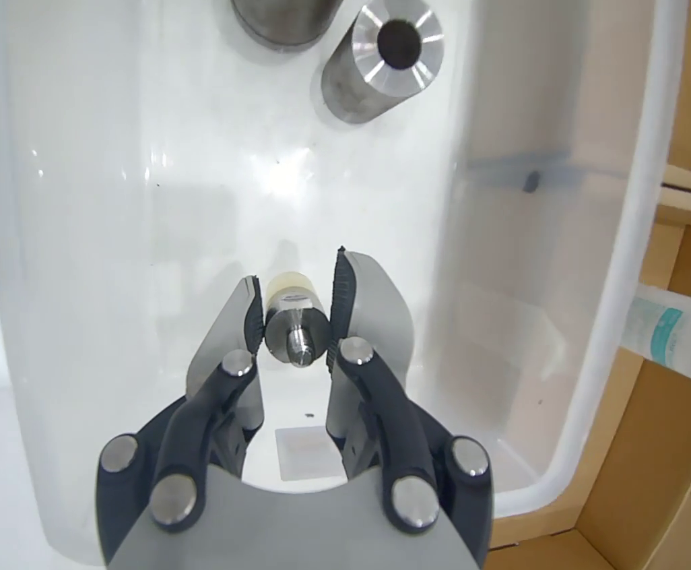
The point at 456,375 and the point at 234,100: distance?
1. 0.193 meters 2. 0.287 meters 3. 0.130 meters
1. 0.193 meters
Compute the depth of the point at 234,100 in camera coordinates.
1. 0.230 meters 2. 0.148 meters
2. 0.148 meters
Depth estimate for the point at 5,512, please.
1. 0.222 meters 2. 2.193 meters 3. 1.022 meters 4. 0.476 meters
4. 0.476 meters
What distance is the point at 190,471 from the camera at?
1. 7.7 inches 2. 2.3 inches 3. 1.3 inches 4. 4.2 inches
2. 2.3 inches
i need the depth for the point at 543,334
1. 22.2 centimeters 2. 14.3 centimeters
2. 14.3 centimeters
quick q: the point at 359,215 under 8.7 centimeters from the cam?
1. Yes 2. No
2. No
